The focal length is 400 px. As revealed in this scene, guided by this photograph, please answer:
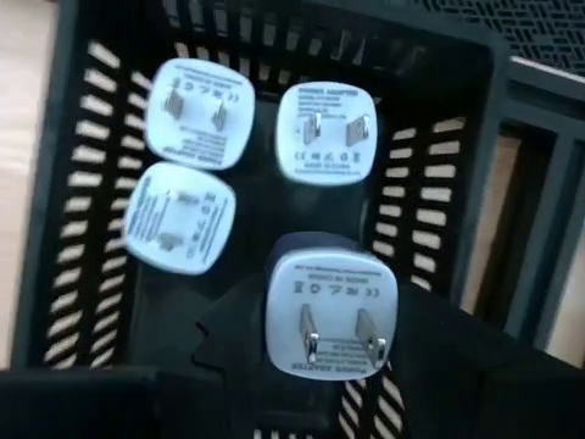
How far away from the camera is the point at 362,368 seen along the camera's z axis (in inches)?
3.73

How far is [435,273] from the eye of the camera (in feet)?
0.368

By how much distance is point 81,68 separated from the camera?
0.330 feet

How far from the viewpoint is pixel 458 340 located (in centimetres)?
6.7

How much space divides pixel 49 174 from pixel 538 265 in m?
0.165

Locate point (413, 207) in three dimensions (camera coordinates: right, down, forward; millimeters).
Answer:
(39, -4, 129)

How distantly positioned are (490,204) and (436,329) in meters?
0.107

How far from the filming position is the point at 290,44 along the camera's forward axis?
119 mm

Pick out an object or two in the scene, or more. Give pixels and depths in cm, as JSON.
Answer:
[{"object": "black basket", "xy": [101, 183], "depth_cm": 11.8}, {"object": "white plug adapter", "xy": [332, 310], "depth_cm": 9.2}]

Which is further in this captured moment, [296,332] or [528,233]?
[528,233]

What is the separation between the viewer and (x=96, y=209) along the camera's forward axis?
0.115 metres

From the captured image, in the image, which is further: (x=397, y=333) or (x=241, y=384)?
(x=397, y=333)

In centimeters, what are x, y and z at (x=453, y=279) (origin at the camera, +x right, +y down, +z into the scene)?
(4.3, 1.6, 10.5)

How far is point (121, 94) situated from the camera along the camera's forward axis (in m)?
0.117

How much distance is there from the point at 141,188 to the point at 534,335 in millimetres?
151

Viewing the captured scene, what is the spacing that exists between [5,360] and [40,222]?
9.2 cm

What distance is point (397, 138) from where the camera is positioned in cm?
14.8

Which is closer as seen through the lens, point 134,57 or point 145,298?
point 134,57
